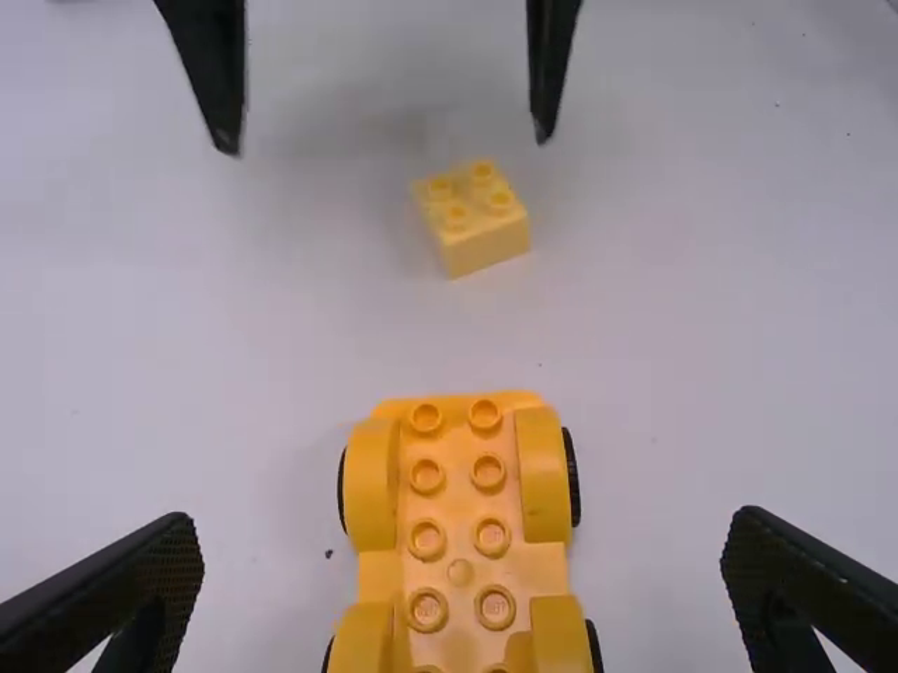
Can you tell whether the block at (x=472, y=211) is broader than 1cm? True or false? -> True
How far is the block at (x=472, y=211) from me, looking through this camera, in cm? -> Depth: 19.4cm.
